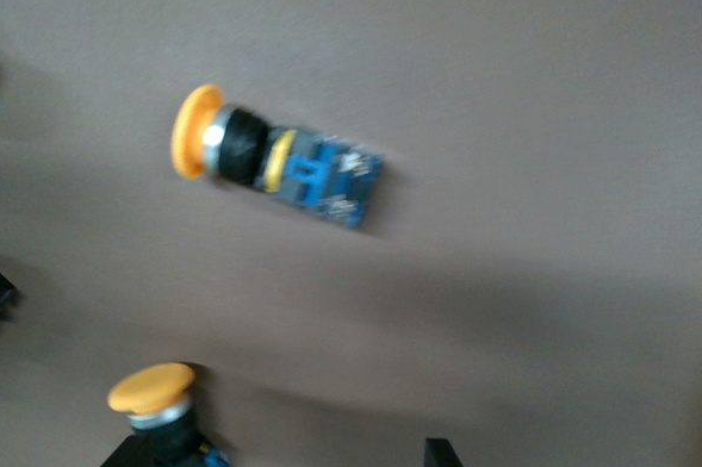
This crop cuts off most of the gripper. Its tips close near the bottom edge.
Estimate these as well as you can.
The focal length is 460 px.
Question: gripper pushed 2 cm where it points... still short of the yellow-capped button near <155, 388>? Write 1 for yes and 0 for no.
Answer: 1

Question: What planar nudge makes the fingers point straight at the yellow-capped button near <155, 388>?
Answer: left by 6.6 cm and up by 0.4 cm

